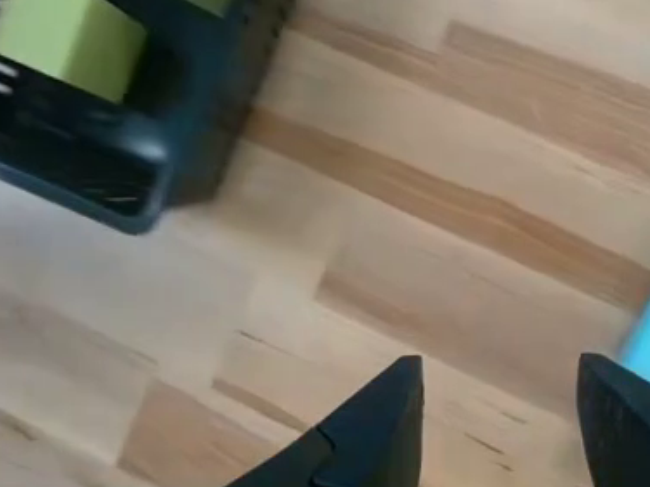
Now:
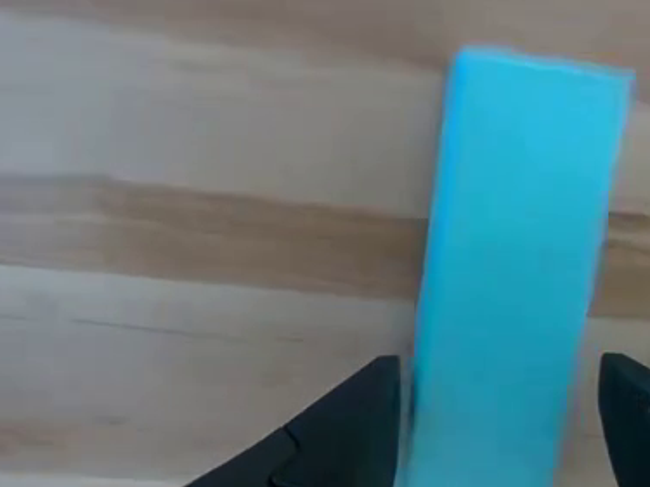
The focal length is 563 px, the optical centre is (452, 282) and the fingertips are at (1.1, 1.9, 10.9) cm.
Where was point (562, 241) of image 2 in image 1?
out of view
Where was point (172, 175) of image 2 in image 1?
[545, 213]
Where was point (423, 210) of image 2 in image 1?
out of view
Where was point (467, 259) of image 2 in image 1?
out of view
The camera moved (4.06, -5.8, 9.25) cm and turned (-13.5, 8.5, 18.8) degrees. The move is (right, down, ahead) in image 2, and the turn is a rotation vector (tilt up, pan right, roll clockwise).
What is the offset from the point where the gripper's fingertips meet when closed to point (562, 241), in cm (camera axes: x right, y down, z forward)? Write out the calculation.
Same point in image 1: out of view, so can't triangulate
Estimated depth: about 9.9 cm
Right of the camera = (x - centre x) * depth / focal length = (562 - 452) * 9.9 / 563 = 1.9 cm
Down from the camera = (y - centre y) * depth / focal length = (241 - 282) * 9.9 / 563 = -0.7 cm
From the fingertips = (right, down, depth) - fingertips = (1.9, -0.7, 9.9) - (1.1, 1.9, 10.9) = (0.8, -2.6, -1.0) cm
Would the fingertips close on that exact spot? no
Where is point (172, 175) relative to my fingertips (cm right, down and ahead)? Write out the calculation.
Same point in image 1: (545, 213)
Lens distortion: small
Without the rotation = (545, 213) rotated by (13.5, -8.5, -18.8) degrees = (414, 61)
Parallax in x = 414 - 172 = 242 px
Pixels from centre = 414 - 452 = -38 px
Depth = (focal length * move right - pixels from centre * move ahead) / parallax = (563 * 4.06 - (-38) * 9.25) / 242 = (2285.78 - (-351.5)) / 242 = 2637.28 / 242 = 10.9 cm
Right of the camera = (x - centre x) * depth / focal length = (172 - 452) * 10.9 / 563 = -5.4 cm
Down from the camera = (y - centre y) * depth / focal length = (175 - 282) * 10.9 / 563 = -2.1 cm
From the fingertips = (right, down, depth) - fingertips = (-5.4, -2.1, 10.9) - (1.1, 1.9, 10.9) = (-6.5, -4.0, 0.0) cm
Would the fingertips close on that exact spot? no
